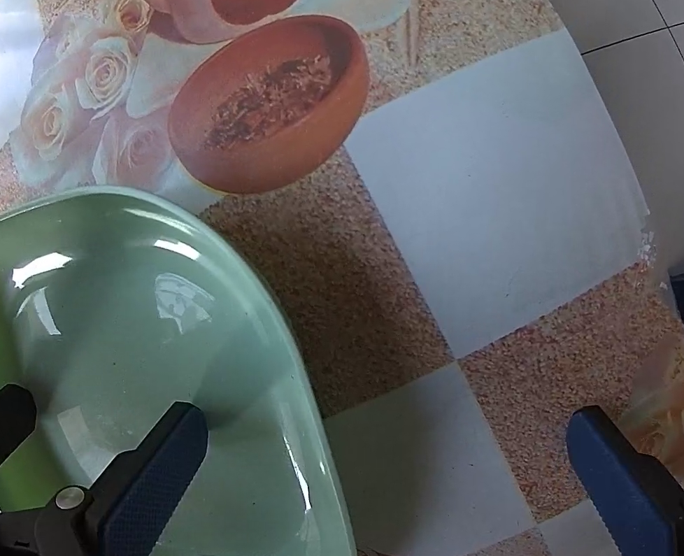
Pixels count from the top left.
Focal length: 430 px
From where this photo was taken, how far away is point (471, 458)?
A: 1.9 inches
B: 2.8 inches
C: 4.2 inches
C
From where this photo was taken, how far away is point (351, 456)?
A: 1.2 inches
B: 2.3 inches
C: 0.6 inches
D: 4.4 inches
D
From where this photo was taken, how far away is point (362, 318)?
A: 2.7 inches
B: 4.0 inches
B
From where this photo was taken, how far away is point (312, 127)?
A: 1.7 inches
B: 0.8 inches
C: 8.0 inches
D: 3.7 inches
D
